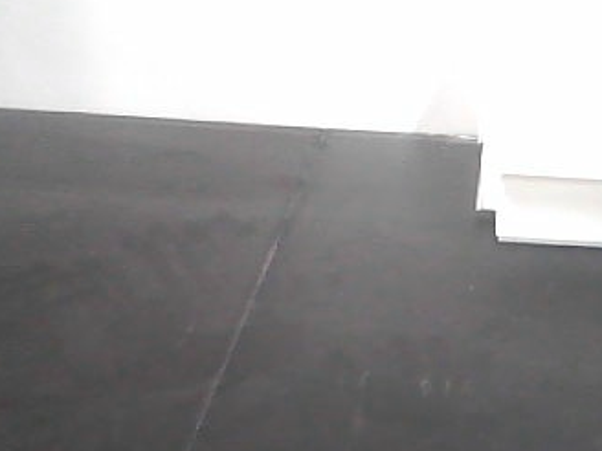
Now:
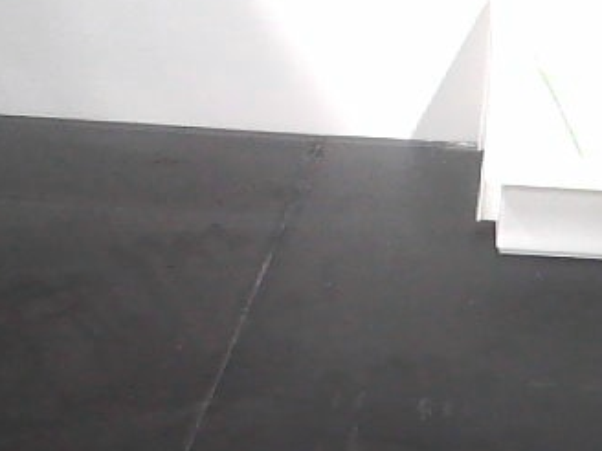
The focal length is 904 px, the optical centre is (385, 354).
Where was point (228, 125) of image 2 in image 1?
[234, 119]
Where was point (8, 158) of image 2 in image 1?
[20, 150]
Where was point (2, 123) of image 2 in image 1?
[14, 117]
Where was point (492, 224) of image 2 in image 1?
[492, 213]
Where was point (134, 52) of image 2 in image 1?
[142, 47]
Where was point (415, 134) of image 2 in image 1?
[418, 128]
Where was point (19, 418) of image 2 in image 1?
[36, 395]
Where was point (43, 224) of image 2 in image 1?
[55, 213]
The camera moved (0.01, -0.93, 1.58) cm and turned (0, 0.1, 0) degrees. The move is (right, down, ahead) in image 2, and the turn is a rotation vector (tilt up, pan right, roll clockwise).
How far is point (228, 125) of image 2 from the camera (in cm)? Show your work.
Match in image 1: (234, 119)
Lens distortion: small
Without the rotation = (234, 119) rotated by (0, -0.1, 0) degrees = (232, 119)
Shift in y = 119 − 125 = -6 px, too small to triangulate
Estimated depth ≈ 73.1 cm
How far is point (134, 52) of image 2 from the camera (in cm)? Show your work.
Match in image 1: (142, 47)
Lens distortion: small
Without the rotation = (142, 47) rotated by (0, -0.1, 0) degrees = (140, 47)
Shift in x = 140 − 134 = 6 px, too small to triangulate
Estimated depth ≈ 70.7 cm
